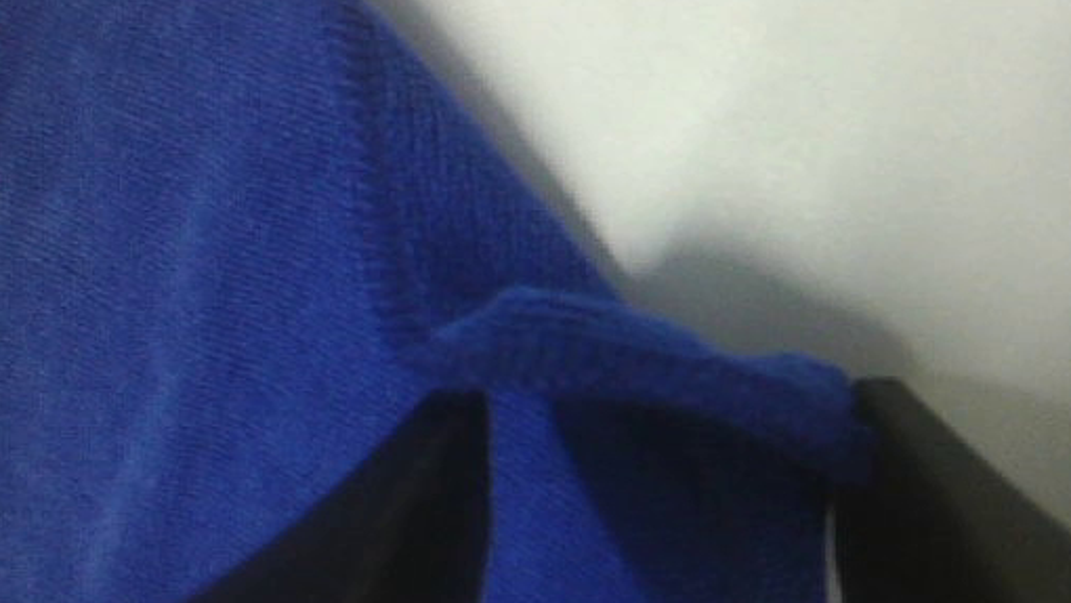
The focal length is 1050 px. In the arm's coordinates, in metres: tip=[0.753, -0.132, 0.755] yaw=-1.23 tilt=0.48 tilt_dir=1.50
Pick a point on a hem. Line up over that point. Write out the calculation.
Hem: at (647, 375)
Going straight down, the gripper lands at: (685, 444)
Offset right in the image: about 0.000 m
Offset up in the image: about 0.012 m
Image right, in the arm's axes = (cos(yaw), sin(yaw)) = (cos(-1.23), sin(-1.23)) = (0.334, -0.942)
Image up, in the arm's axes = (-sin(yaw), cos(yaw)) = (0.942, 0.334)
Move = offset right * image right + offset up * image up = 0.000 * (0.334, -0.942) + 0.012 * (0.942, 0.334) = (0.011, 0.004) m
Target = tip + move = (0.753, -0.132) + (0.011, 0.004) = (0.764, -0.128) m
Distance to move = sqrt(0.011^2 + 0.004^2) = 0.012 m
Already lined up (within 0.02 m)? 0.012 < 0.02, so yes
